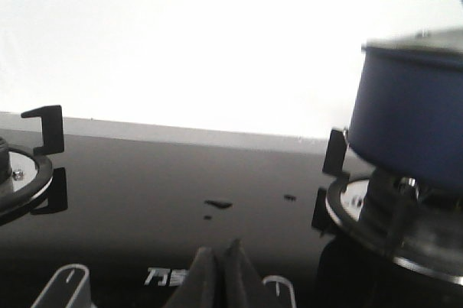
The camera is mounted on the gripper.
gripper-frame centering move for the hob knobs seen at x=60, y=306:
left by 0.07 metres / down by 0.04 metres
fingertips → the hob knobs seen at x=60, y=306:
0.08 metres
